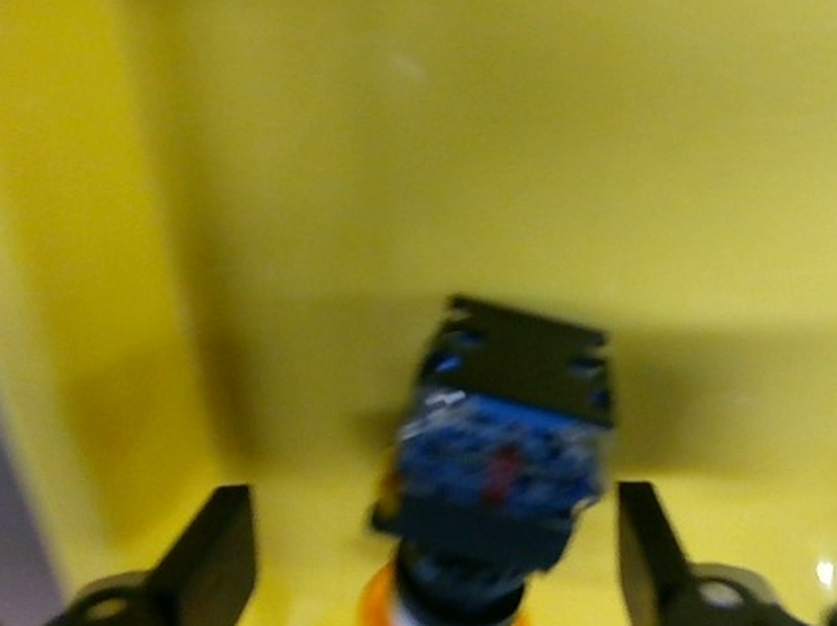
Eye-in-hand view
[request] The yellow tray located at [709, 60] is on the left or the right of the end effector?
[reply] right
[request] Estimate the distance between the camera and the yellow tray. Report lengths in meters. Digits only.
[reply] 0.125
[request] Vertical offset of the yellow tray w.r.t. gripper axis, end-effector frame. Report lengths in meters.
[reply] 0.092 up
